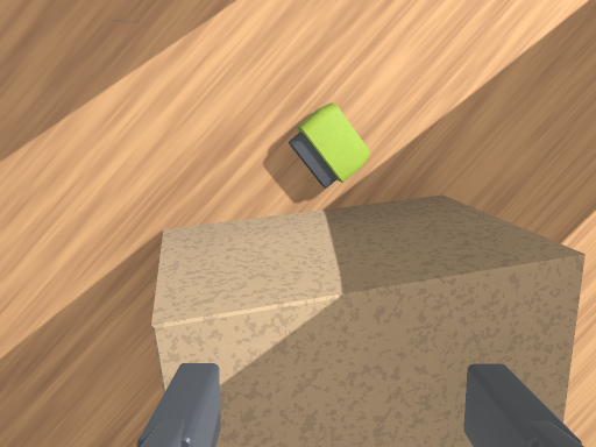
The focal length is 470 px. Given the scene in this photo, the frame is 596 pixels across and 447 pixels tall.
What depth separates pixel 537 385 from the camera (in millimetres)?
166

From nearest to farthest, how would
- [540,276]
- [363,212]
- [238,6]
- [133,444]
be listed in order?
[540,276], [238,6], [363,212], [133,444]

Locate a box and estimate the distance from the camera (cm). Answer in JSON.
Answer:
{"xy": [364, 319], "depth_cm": 14.1}

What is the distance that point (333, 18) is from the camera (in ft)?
0.669

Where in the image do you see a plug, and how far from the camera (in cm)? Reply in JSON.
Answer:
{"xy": [330, 146], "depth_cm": 20.6}

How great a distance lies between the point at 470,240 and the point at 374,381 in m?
0.065

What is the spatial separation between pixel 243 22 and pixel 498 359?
0.535ft

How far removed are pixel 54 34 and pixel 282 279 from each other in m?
0.132

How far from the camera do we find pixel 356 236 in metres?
0.185

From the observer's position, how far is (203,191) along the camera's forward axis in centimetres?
21.1

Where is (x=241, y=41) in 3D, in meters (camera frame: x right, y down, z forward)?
(-0.024, -0.077, 0.198)

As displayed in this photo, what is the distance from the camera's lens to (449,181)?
0.239 meters

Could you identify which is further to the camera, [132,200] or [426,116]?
[426,116]

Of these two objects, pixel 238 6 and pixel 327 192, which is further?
pixel 327 192

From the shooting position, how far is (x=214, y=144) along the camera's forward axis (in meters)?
0.207

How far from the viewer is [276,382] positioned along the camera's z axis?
0.140m

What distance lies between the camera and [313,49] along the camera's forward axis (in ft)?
0.674

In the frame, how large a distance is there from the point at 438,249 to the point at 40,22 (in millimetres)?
173

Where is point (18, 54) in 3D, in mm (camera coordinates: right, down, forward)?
(-108, -65, 180)
